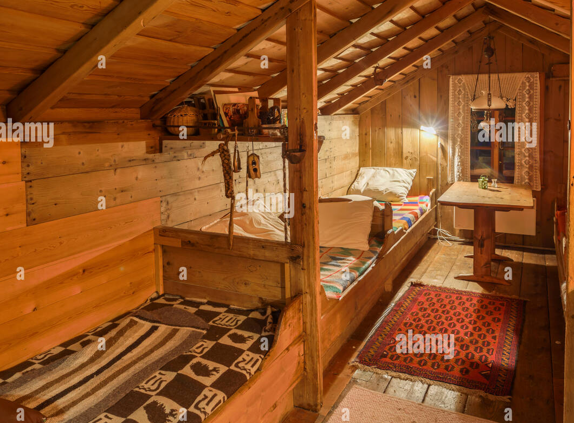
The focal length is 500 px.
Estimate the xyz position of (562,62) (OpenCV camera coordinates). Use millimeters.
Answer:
(3128, -1685, 5907)

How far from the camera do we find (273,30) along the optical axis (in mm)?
2685

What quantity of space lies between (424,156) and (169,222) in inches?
177

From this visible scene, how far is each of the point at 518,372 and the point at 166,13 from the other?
2.97 metres

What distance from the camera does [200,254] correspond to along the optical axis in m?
2.96

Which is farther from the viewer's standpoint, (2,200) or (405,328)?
(405,328)

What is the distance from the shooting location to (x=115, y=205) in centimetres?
278

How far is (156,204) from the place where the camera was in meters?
3.09

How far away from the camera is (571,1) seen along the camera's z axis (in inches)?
87.8

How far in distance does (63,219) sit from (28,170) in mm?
303

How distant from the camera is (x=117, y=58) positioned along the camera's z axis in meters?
2.31

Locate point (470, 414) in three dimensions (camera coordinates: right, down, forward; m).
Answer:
(1.02, 1.13, 2.81)

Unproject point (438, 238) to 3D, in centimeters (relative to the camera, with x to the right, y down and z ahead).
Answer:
(201, 37, 676)

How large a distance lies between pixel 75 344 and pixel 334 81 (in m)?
3.40

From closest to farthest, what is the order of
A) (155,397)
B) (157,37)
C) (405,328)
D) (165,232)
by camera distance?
(155,397)
(157,37)
(165,232)
(405,328)

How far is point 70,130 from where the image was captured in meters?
2.52

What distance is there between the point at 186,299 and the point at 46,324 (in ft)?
2.77

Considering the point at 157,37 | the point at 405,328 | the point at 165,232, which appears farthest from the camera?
the point at 405,328

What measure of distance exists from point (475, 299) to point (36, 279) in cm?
367

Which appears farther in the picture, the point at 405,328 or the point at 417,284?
the point at 417,284

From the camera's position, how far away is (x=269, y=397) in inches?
95.5

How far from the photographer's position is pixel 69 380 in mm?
2072

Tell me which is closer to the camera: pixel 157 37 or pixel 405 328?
pixel 157 37
